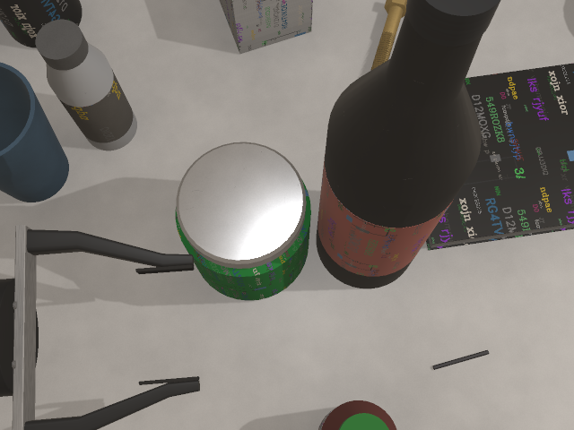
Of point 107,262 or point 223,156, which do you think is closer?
point 223,156

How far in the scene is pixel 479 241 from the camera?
0.49 metres

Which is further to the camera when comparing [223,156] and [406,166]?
[223,156]

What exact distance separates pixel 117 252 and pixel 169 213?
11.5 cm

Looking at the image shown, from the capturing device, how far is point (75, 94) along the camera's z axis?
439 mm

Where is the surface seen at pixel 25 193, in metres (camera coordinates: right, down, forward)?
(-0.196, -0.016, 0.483)

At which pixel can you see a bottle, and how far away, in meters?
[86,85], 0.437 meters

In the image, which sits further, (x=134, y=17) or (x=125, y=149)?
(x=134, y=17)

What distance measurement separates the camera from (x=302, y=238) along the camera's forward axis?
0.41 m

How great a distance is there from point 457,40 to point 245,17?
1.037 feet

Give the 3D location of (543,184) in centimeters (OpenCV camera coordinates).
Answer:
(19.5, -2.4, 49.1)

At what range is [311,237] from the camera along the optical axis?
1.632 ft

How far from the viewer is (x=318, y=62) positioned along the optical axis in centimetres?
54.8

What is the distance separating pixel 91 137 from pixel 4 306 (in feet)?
0.59

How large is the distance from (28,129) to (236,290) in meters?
0.17

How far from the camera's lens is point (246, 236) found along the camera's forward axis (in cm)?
39.2

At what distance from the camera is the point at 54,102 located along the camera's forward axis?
53.8 cm

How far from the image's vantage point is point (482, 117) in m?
0.51
